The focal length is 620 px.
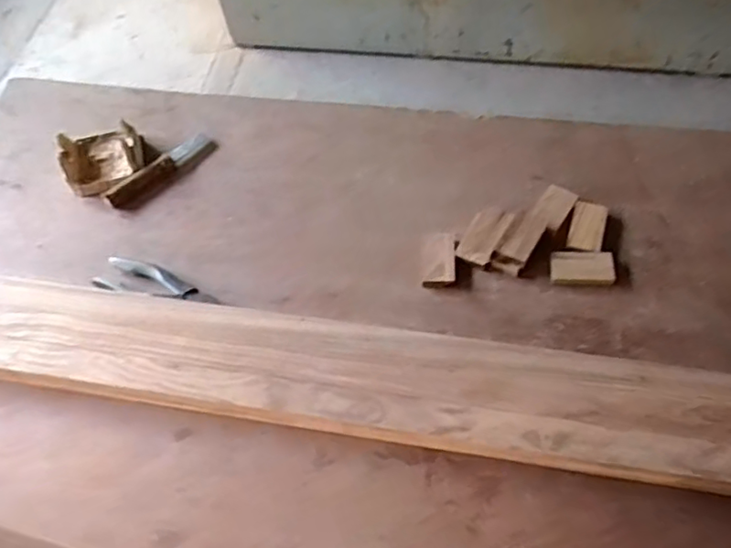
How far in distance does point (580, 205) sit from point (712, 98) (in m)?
1.512

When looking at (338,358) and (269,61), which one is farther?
(269,61)

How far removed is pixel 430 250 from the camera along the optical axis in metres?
0.850

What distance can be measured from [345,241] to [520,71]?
1.561 m

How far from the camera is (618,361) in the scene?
0.716 metres

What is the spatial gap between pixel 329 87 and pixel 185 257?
4.774 feet

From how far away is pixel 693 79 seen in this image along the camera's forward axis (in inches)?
79.88

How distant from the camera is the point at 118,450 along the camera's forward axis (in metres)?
0.755

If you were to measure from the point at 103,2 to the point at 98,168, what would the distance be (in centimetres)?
177.1

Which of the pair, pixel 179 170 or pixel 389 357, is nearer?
pixel 389 357

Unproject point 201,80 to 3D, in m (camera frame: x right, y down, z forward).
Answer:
(-0.553, -0.657, 2.213)

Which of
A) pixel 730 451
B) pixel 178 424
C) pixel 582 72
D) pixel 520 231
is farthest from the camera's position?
pixel 582 72

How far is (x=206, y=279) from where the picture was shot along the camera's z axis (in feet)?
2.897

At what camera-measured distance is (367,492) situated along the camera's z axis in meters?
0.691

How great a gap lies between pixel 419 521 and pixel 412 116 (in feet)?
2.025

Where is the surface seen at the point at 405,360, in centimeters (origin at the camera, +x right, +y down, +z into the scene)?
(4.9, 10.3, 72.6)

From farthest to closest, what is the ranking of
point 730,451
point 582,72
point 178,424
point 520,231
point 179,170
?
1. point 582,72
2. point 179,170
3. point 520,231
4. point 178,424
5. point 730,451

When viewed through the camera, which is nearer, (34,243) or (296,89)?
(34,243)

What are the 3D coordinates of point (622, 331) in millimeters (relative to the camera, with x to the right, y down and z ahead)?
(327, 74, 767)

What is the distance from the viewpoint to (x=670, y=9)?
6.239 ft

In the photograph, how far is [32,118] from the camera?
1.067m

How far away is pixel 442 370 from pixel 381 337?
3.52 inches

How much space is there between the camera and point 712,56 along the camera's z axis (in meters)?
1.919
